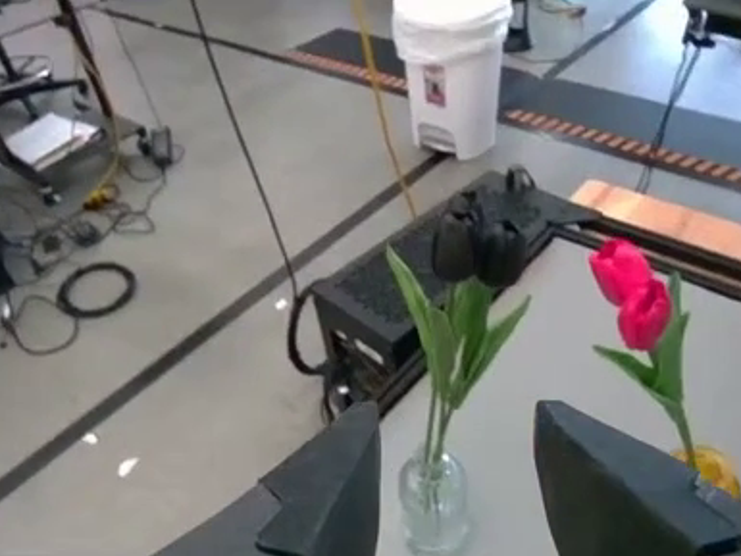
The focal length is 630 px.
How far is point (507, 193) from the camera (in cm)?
148.4
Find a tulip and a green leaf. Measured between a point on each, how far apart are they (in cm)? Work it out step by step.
Tulip: at (616, 260), depth ~ 38.7 cm
Green leaf: at (630, 364), depth ~ 41.8 cm
Difference in the image plane ~ 6.9 cm
Depth difference = 41.8 - 38.7 = 3.1 cm
Total distance = sqrt(difference in the image plane**2 + depth difference**2) = sqrt(6.9**2 + 3.1**2) = 7.6 cm
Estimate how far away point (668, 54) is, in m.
3.337
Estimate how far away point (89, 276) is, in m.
2.355
